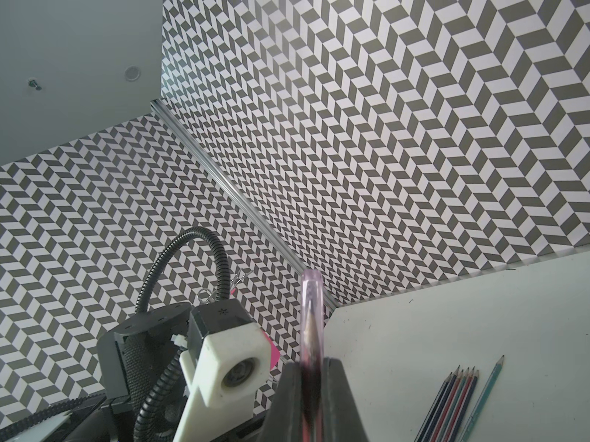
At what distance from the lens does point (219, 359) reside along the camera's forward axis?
0.386 ft

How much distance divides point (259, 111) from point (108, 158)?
0.47m

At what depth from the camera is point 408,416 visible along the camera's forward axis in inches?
14.40

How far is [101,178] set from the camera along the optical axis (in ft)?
2.30

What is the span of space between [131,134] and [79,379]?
62.2cm

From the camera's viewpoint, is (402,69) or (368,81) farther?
(368,81)

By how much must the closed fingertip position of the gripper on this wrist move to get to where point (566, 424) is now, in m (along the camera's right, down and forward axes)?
(0.277, 0.141, 0.145)

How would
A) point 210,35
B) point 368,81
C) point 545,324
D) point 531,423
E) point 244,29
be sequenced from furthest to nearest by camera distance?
1. point 210,35
2. point 244,29
3. point 368,81
4. point 545,324
5. point 531,423

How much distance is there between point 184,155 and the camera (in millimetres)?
832

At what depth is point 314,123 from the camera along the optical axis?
1.802ft

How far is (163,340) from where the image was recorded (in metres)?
0.19

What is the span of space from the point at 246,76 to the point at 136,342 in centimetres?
56.7

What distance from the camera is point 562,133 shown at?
13.20 inches

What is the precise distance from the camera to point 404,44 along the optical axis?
0.39 meters

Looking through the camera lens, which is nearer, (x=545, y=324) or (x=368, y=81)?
(x=545, y=324)

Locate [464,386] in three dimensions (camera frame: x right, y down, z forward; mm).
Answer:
(242, 221, 338)

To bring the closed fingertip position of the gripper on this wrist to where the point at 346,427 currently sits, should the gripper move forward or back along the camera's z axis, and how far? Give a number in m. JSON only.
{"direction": "back", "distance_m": 0.037}

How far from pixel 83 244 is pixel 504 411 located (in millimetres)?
872

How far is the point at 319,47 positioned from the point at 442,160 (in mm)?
291

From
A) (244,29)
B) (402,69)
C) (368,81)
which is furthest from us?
(244,29)

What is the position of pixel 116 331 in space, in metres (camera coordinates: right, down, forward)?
(-0.141, 0.082, 0.194)

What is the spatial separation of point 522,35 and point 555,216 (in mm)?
257

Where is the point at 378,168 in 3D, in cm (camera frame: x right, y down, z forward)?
(17.7, -10.2, 51.7)

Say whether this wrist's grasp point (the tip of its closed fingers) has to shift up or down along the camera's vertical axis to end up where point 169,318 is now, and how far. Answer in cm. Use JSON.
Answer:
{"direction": "down", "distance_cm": 2.1}

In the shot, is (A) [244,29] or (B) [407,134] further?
(A) [244,29]

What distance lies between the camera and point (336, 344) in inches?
26.29

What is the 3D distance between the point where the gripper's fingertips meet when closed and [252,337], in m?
0.04
